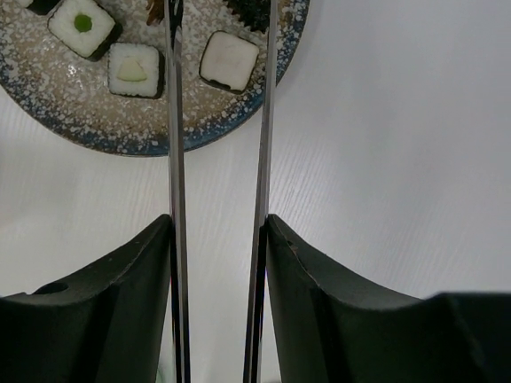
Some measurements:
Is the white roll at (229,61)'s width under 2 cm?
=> Nope
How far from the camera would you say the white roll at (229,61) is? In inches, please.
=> I'd say 10.6 in.
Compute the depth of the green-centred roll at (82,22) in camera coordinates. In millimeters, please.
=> Depth: 267 mm.
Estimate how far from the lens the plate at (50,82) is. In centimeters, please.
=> 29.6 cm from the camera.
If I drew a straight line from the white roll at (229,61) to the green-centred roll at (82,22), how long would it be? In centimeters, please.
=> My estimate is 11.8 cm.
